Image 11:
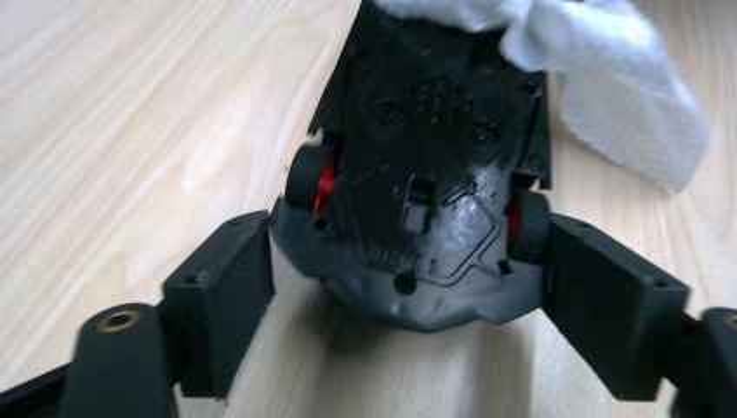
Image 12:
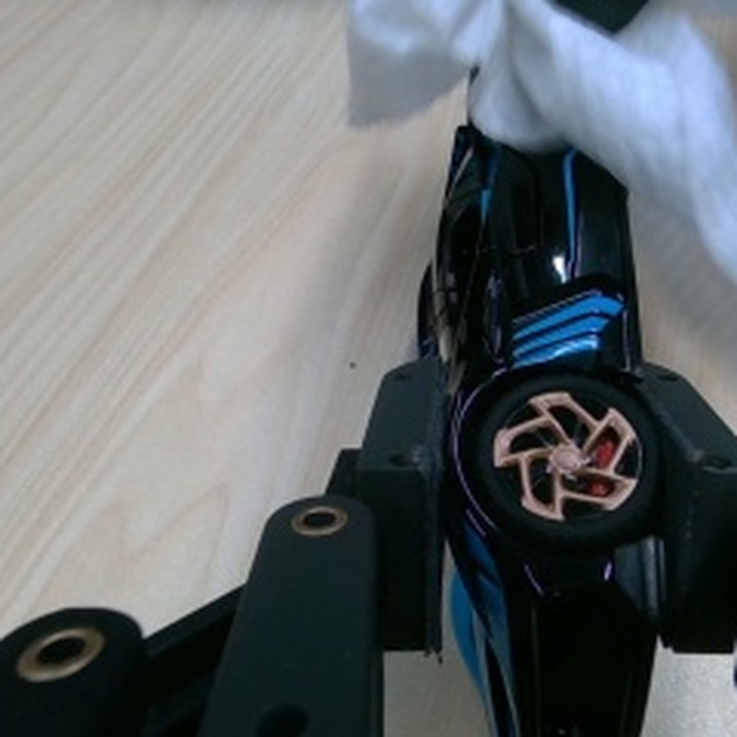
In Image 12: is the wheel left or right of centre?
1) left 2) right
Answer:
2
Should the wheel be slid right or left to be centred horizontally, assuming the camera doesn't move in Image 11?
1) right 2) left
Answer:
2
